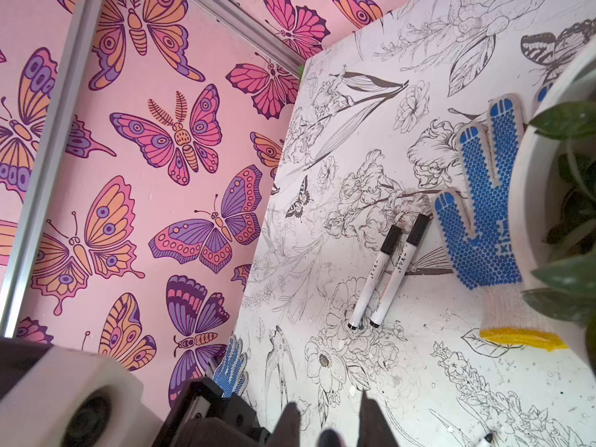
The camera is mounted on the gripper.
Q: Of two statements, 'the cap @ <423, 219> is left of the centre' and 'the cap @ <423, 219> is right of the centre', which is false, the first or the second?
A: The first
Q: If one arm comes in from the left edge of the photo and another from the right, which arm is farther from the pen @ <394, 232>, right or left?
A: Left
Q: If the gripper sweeps from the far right of the camera view to the far left, does it pass the cap @ <423, 219> after or before passing its current position?
A: Before
